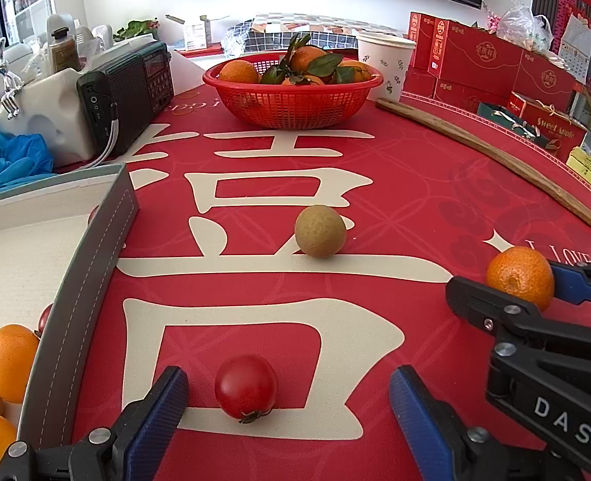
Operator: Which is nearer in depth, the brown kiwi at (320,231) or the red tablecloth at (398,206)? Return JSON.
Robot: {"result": "brown kiwi"}
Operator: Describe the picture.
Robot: Black gripper fingers reach over a red table with large pale characters, with a tomato, a round brown fruit, oranges, a basket of fruit and red boxes around it.
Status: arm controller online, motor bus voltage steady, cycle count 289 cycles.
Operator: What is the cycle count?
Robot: 289 cycles
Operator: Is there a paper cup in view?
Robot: Yes, there is a paper cup near the back of the table.
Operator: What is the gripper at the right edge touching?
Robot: It is touching a small orange fruit.
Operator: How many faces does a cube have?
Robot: A cube has six faces.
